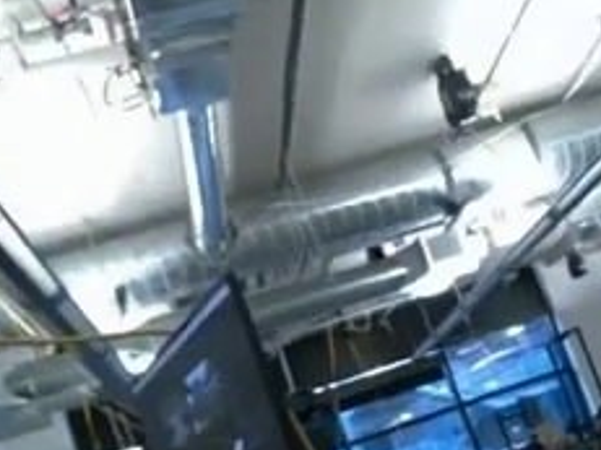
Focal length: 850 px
Which one's nearer, pixel <277, 178> or pixel <152, 53>?
a) pixel <152, 53>
b) pixel <277, 178>
a
Which one's nearer, pixel <126, 253> or pixel <206, 313>?
a) pixel <206, 313>
b) pixel <126, 253>
a
How far off is pixel <355, 342> from pixel <454, 362>?
a) 36 cm
b) 66 cm
b
How much distance lies between pixel <277, 178> and pixel <126, 253>, point to point?
a) 98 cm
b) 376 cm
c) 50 cm
d) 192 cm
a
What depth does the camera see pixel <355, 342> at?
a) 894 cm
b) 208 cm
c) 550 cm
d) 338 cm
c
Is the separation between pixel <454, 362> and the camera under 1000 cm?
a) Yes
b) No
a
